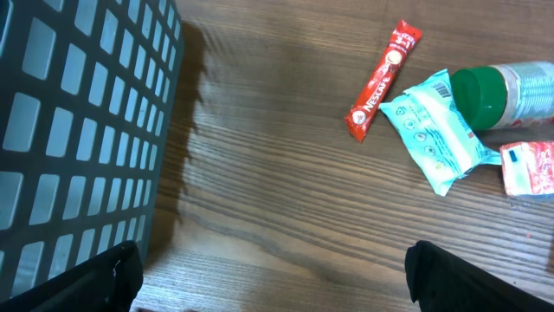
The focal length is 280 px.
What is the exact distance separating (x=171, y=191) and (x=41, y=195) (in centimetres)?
19.4

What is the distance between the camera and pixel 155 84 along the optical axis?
268 mm

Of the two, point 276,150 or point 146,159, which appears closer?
point 146,159

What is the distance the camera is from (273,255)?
1.058 feet

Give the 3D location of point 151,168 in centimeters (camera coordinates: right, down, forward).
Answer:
(-13.1, 1.3, 29.1)

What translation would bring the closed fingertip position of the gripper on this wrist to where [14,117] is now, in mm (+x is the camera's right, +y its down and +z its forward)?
(-116, -51, 28)

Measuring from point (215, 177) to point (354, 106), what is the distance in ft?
0.602

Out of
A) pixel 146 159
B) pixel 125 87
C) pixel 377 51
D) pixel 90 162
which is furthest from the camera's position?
pixel 377 51

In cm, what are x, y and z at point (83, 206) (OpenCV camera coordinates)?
(-12.5, 3.3, 18.0)

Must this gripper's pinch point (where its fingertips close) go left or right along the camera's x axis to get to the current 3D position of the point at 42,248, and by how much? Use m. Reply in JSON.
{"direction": "left", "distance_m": 0.126}

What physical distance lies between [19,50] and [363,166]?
0.303 m

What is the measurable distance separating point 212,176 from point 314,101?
15.2cm

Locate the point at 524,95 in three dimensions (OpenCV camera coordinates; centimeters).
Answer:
(23.3, -5.7, 26.3)

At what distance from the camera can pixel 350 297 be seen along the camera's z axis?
313 mm

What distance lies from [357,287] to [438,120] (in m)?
0.201

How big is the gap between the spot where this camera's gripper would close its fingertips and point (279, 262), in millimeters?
242

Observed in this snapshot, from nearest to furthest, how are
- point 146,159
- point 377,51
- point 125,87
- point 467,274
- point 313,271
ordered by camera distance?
1. point 467,274
2. point 125,87
3. point 146,159
4. point 313,271
5. point 377,51

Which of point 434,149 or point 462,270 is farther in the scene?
point 434,149

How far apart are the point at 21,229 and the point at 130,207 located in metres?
0.114

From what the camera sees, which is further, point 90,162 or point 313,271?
point 313,271

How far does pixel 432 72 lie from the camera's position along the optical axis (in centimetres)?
33.8

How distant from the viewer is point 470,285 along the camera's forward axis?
6.8 cm

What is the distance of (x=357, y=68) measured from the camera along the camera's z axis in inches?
13.54

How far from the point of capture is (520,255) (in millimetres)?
308

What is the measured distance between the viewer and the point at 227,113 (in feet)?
1.132

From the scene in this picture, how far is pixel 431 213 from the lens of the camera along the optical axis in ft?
1.045

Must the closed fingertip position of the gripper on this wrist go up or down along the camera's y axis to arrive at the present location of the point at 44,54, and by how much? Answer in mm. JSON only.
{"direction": "up", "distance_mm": 83}
